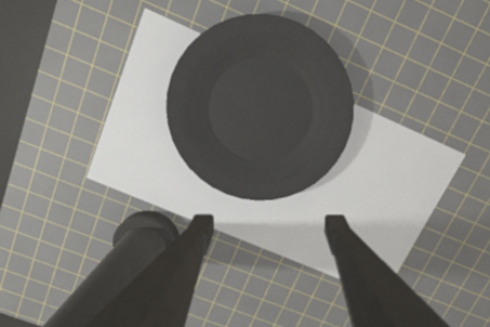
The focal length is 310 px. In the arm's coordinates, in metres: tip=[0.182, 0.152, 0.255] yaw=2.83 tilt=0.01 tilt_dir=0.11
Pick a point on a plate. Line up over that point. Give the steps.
Plate: at (260, 107)
Spot straight below the gripper: (273, 114)
Gap right in the picture ≈ -0.018 m
Gap up in the picture ≈ 0.009 m
Picture right, in the arm's axes = (cos(yaw), sin(yaw)) = (cos(2.83), sin(2.83)) = (-0.952, 0.307)
Picture up, in the arm's axes = (-sin(yaw), cos(yaw)) = (-0.307, -0.952)
Move = gap right × picture right + gap up × picture up = -0.018 × (-0.952, 0.307) + 0.009 × (-0.307, -0.952) = (0.014, -0.014) m
New position = tip + move = (0.182, 0.152) + (0.014, -0.014) = (0.196, 0.138) m
Length of the move = √(0.014² + (-0.014)²) = 0.01980 m
Lined up already (within 0.02 m)? 0.01980 < 0.02, so yes
